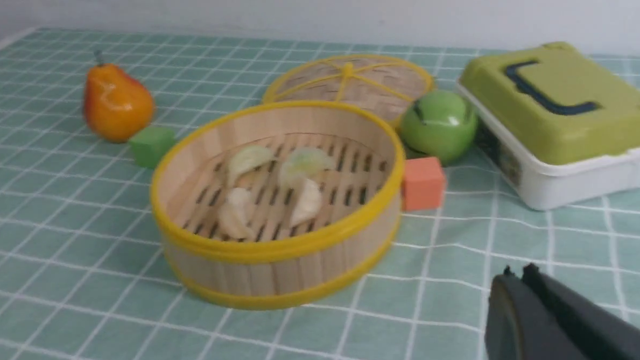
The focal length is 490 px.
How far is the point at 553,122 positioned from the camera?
1.334ft

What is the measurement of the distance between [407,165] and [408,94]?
15.9cm

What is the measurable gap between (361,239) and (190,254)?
5.16 inches

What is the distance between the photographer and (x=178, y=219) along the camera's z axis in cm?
44.0

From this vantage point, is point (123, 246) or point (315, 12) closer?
point (123, 246)

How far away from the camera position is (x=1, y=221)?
1.723 feet

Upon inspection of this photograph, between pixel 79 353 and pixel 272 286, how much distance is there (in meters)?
0.155

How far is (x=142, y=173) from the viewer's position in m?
0.568

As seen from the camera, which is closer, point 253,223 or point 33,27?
point 253,223

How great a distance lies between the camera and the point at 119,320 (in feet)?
1.294

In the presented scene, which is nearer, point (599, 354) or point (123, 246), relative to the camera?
point (599, 354)

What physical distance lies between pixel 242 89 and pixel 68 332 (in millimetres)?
425

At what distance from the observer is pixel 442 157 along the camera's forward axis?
488 millimetres

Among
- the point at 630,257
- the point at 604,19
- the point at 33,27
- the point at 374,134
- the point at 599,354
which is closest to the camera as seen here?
the point at 599,354

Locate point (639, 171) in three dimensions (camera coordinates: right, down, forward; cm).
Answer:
(28.6, -0.7, 43.5)

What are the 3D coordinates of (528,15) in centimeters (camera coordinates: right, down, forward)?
(29.8, -23.6, 70.4)

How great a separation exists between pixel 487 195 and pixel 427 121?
92mm

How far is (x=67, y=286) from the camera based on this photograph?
1.420 feet

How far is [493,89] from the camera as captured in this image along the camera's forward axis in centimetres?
47.8

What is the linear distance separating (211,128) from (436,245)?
25.4 centimetres

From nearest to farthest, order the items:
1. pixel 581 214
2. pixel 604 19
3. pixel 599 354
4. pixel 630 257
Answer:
1. pixel 599 354
2. pixel 630 257
3. pixel 581 214
4. pixel 604 19

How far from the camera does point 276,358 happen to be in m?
0.349

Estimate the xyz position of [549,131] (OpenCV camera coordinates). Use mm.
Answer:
(191, -40, 405)
